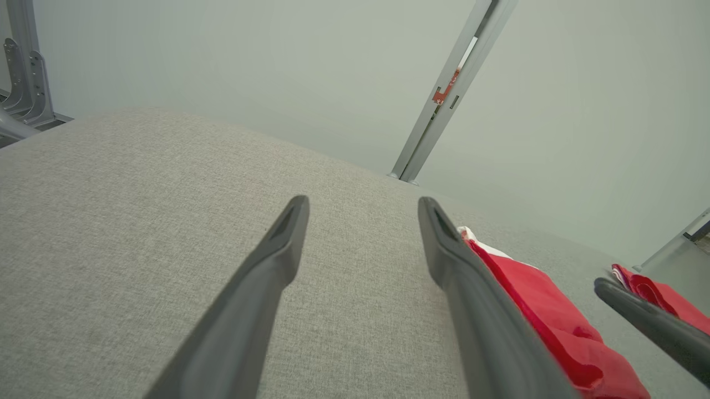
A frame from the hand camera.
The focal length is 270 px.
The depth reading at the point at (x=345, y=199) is 34.3 centimeters.
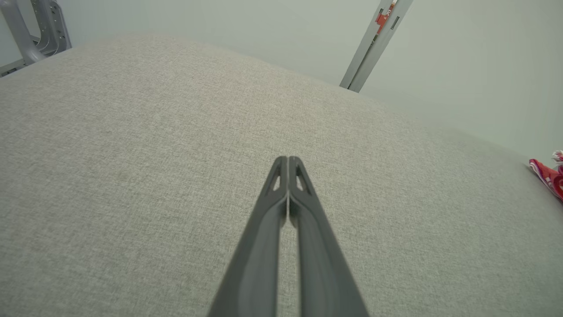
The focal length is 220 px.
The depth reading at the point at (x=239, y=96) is 27.9 centimeters.
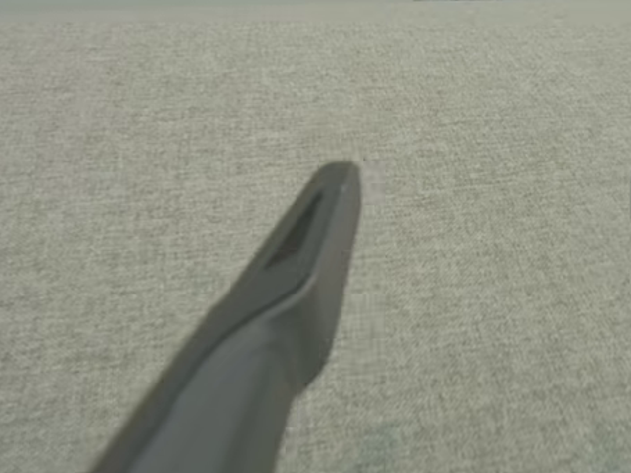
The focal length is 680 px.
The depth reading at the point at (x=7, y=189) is 21.0 centimeters.
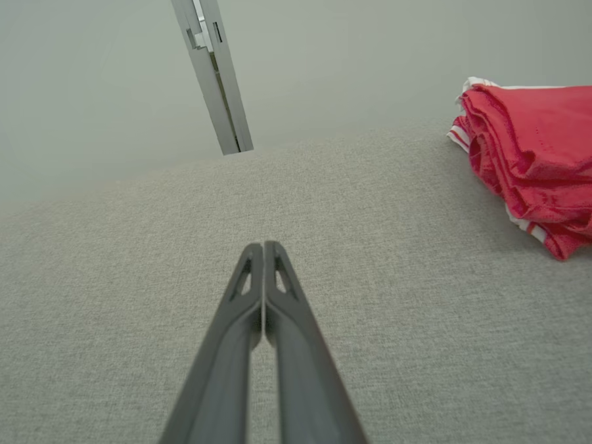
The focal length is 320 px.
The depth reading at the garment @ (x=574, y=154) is 19.5 centimeters.
